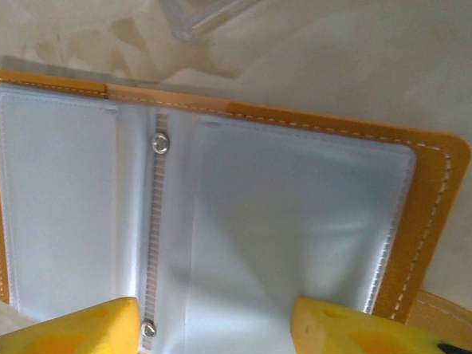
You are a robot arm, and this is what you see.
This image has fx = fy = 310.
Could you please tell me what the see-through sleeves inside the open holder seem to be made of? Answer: They seem to be made of clear plastic.
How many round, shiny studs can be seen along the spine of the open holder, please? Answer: Two studs
how much distance between gripper fingers and the open card holder at column 281, row 200 Answer: About 39mm
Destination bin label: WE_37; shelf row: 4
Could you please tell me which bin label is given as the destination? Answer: The destination bin label is WE_37.
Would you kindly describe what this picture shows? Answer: An open card holder with an orange-tan cover and transparent sleeves lies on a pale beige surface, with yellow gripper fingers at the bottom edge.
